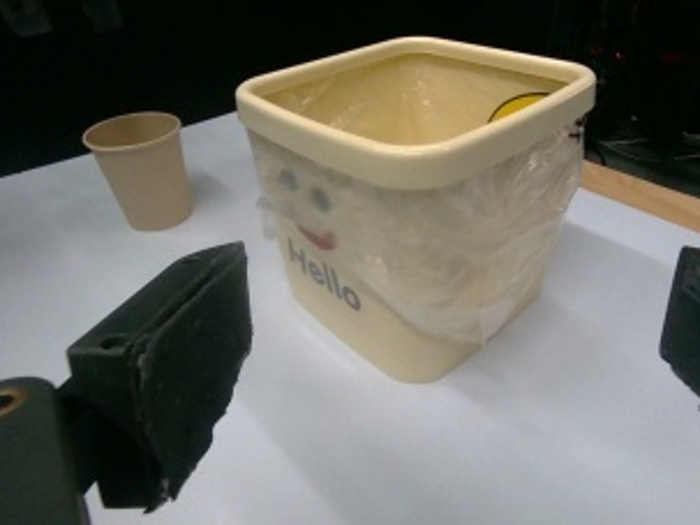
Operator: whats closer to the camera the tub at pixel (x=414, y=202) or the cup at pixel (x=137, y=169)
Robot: tub
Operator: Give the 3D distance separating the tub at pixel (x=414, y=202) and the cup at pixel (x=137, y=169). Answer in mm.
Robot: 280
